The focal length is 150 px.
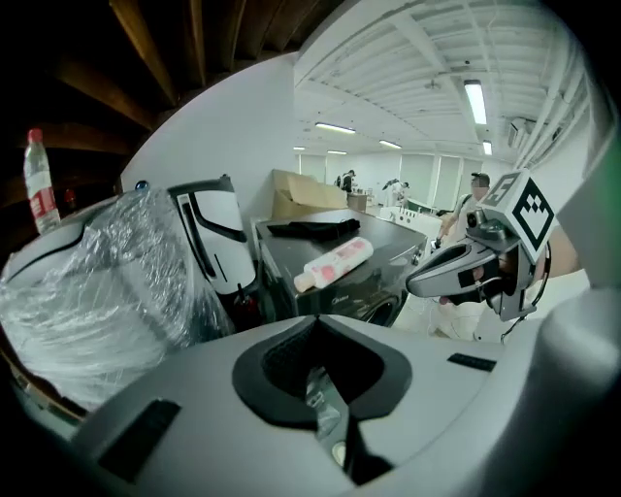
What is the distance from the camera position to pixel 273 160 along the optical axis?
1.347m

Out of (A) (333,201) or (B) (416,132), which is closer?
(A) (333,201)

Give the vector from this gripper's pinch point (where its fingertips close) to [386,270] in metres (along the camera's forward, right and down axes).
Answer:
(0.271, 0.200, 0.015)

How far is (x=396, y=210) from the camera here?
3.328 meters

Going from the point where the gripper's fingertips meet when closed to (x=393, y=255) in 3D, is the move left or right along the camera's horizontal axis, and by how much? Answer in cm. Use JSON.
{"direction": "right", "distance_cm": 22.9}

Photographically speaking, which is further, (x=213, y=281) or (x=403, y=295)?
(x=213, y=281)

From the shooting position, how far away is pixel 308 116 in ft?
9.279

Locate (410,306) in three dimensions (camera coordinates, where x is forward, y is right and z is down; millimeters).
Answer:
(1544, 1227, 752)

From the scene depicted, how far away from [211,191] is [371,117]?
12.403 ft

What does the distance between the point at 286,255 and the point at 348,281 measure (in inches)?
7.38

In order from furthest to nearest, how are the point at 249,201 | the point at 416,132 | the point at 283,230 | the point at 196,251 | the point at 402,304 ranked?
the point at 416,132 → the point at 249,201 → the point at 196,251 → the point at 402,304 → the point at 283,230

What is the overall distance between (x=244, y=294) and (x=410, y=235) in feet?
2.951

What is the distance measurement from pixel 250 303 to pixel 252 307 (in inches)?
1.03

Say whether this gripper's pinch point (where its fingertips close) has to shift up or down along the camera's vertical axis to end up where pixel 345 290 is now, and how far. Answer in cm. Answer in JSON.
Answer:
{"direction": "down", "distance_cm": 5.1}

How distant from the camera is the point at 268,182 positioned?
4.638 ft

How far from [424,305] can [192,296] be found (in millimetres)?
2211

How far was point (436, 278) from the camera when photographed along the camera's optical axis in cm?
12.0

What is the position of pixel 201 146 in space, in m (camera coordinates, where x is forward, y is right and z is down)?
(0.923, -0.943, -0.852)

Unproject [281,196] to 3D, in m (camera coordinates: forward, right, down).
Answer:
(1.144, -0.246, -0.402)

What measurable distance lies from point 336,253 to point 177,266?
1.320 feet

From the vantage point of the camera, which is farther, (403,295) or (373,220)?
(373,220)

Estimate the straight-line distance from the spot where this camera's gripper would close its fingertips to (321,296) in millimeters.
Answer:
198

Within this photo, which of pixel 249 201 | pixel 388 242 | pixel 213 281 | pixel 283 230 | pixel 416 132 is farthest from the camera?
pixel 416 132

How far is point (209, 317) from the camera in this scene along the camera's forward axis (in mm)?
413

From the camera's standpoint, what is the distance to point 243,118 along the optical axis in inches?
39.11

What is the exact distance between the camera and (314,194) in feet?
3.576

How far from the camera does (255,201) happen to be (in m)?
1.416
